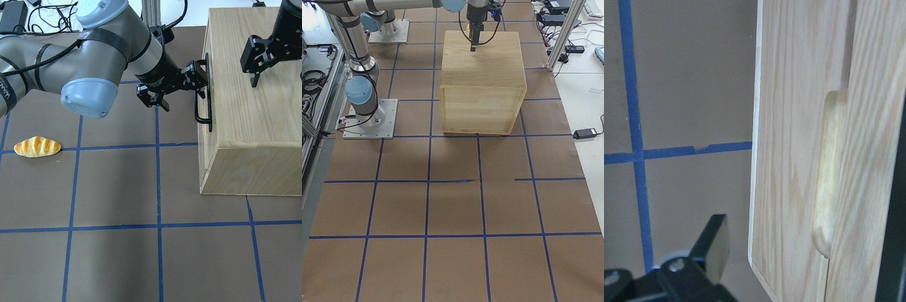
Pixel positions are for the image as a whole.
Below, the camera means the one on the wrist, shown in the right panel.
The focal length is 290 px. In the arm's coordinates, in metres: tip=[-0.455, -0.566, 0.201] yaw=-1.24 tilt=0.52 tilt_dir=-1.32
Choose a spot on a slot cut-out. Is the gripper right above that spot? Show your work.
Slot cut-out: pixel (827, 175)
Where the gripper would land: (718, 146)
Offset right in the image ≈ 0.044 m
Offset up in the image ≈ 0.003 m
Image right, in the arm's axes = (cos(yaw), sin(yaw)) = (cos(-1.24), sin(-1.24)) = (0.325, -0.946)
Image up, in the arm's axes = (-sin(yaw), cos(yaw)) = (0.946, 0.325)
Move = offset right × image right + offset up × image up = 0.044 × (0.325, -0.946) + 0.003 × (0.946, 0.325) = (0.017, -0.041) m
Target = tip + move = (-0.455, -0.566) + (0.017, -0.041) = (-0.438, -0.607) m
Distance to move = √(0.017² + (-0.041)²) = 0.044 m
Lined up (within 0.02 m)? 0.044 ≥ 0.02, so no
